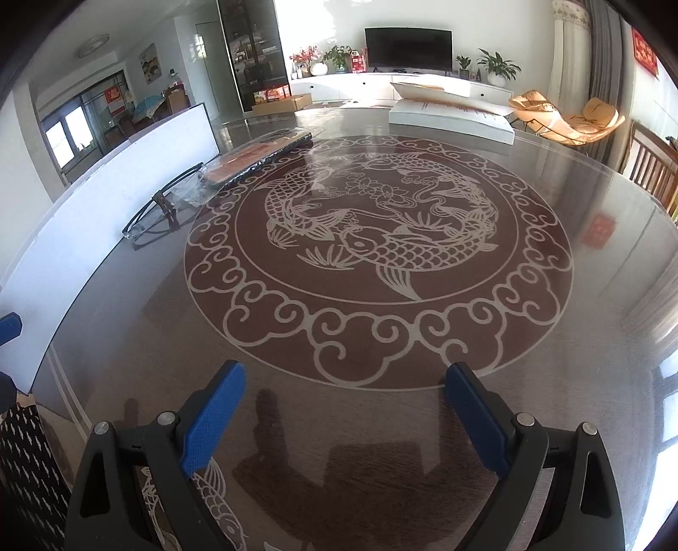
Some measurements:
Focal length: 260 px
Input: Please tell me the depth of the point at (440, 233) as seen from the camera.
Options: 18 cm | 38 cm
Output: 18 cm
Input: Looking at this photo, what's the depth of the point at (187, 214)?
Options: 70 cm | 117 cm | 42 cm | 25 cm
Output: 25 cm
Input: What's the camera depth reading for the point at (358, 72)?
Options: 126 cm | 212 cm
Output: 212 cm
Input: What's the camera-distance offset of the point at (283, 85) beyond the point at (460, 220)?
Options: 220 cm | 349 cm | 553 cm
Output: 220 cm
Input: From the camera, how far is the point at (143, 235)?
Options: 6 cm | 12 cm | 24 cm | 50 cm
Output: 24 cm
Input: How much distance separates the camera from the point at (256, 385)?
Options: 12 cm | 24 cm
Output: 12 cm
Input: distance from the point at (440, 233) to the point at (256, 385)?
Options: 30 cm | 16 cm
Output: 16 cm
